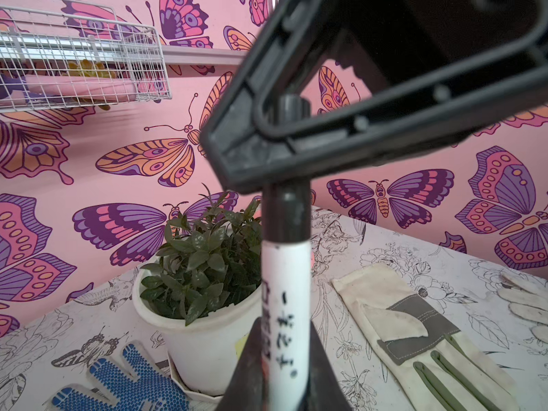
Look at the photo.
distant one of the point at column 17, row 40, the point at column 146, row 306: The point at column 17, row 40.
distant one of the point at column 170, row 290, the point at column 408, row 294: The point at column 408, row 294.
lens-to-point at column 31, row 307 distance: 42 cm.
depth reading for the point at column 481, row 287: 41 cm.
